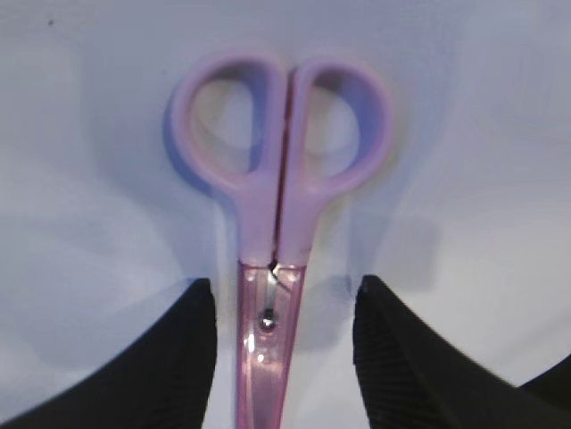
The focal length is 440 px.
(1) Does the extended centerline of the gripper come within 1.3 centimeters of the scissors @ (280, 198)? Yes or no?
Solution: no
